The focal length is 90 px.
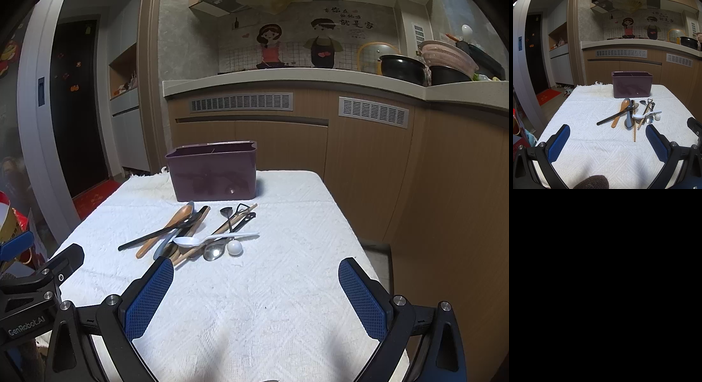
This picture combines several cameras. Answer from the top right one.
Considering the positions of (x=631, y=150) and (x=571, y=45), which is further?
(x=571, y=45)

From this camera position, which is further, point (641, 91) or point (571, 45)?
point (571, 45)

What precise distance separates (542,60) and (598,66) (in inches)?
68.26

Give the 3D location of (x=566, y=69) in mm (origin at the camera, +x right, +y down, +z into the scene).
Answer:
(-819, -515, 1625)

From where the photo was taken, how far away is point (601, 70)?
1.072 m

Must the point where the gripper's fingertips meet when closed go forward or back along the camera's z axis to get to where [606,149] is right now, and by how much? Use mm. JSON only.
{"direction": "forward", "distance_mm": 63}

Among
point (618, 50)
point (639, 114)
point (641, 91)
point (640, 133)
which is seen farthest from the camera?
point (618, 50)

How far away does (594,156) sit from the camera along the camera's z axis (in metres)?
0.177

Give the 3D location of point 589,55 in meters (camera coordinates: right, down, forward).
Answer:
(-0.224, -0.503, 1.050)

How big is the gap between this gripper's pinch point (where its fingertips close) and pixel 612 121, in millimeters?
164

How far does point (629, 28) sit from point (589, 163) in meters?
1.614

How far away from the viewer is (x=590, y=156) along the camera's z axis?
17.6 centimetres

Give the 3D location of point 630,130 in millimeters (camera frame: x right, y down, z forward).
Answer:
(68, 106, 244)

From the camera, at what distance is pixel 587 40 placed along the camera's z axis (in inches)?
42.38

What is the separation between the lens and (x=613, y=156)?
17.5 centimetres

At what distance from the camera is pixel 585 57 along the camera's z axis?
110.3 centimetres

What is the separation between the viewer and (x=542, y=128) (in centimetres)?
74.4

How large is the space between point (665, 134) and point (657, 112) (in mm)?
103

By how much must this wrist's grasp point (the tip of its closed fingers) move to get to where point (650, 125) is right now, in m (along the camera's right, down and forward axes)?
(0.053, -0.004, -0.033)

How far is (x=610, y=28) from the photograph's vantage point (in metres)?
1.265

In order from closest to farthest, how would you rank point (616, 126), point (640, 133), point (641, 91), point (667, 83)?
point (640, 133) → point (616, 126) → point (641, 91) → point (667, 83)

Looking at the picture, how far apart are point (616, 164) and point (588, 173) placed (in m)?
0.067

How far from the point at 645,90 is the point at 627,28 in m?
1.310

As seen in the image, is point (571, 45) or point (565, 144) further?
point (571, 45)

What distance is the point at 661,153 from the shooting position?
58 millimetres

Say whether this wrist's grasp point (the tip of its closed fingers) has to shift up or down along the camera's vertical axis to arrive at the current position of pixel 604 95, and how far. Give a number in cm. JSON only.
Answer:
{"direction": "up", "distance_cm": 3.6}

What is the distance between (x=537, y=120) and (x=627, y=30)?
173.9cm
